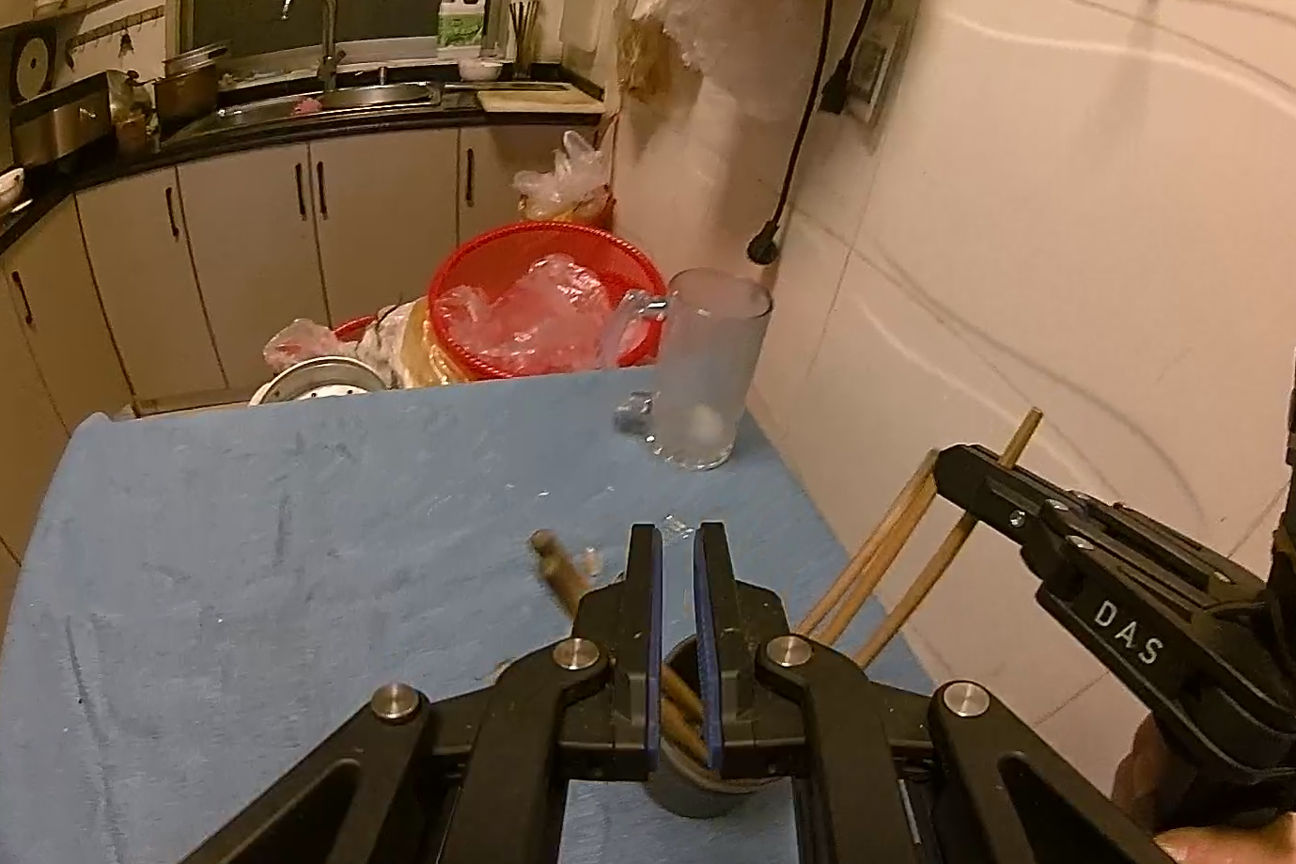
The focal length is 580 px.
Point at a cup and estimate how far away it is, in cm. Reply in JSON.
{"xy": [712, 313], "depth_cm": 40.3}
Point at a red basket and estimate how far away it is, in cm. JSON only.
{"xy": [504, 254], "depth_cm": 83.7}
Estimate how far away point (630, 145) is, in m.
1.101
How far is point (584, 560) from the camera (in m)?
0.387
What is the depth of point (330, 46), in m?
1.296
